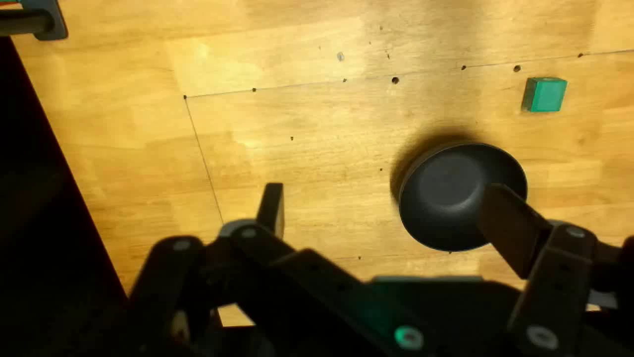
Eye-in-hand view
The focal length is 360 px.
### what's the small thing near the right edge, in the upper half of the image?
It's a small green block.

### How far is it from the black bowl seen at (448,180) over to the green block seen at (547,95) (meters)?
They're about 0.164 metres apart.

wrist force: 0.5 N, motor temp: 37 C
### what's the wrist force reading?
The wrist force reading is 0.5 N.

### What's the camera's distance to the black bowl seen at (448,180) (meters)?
That's 0.523 metres.

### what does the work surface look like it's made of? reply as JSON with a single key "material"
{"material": "wood"}

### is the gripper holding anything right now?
No, nothing is visible between the gripper's fingers.

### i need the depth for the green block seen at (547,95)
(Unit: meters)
About 0.470 metres from the camera.

